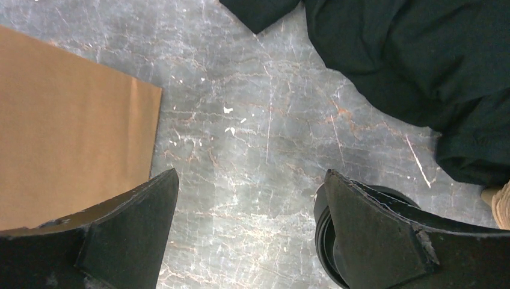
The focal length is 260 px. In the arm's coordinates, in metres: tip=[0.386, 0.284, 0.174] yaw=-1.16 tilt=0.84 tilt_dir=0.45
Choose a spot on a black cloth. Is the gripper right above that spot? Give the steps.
Black cloth: pixel (420, 51)
Going straight down, the gripper lands at: (258, 152)
Error right in the picture ~ 0.149 m
Error up in the picture ~ 0.097 m
Picture right, in the arm's axes = (cos(yaw), sin(yaw)) = (cos(-1.16), sin(-1.16)) = (0.399, -0.917)
Picture up, in the arm's axes = (-sin(yaw), cos(yaw)) = (0.917, 0.399)
Move = error right * picture right + error up * picture up = 0.149 * (0.399, -0.917) + 0.097 * (0.917, 0.399) = (0.148, -0.098) m
Goal = tip + move = (0.386, 0.284) + (0.148, -0.098) = (0.534, 0.186) m
Distance to move = sqrt(0.148**2 + (-0.098)**2) = 0.178 m
Lined up (within 0.02 m)? 0.178 >= 0.02, so no
